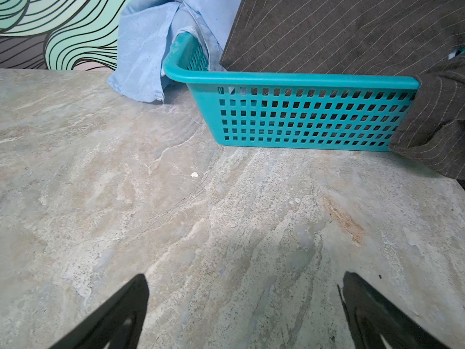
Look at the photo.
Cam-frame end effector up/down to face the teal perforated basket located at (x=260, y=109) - Up.
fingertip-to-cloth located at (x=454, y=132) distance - 0.217 m.
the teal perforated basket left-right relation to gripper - Right.
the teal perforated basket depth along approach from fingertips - 0.152 m.
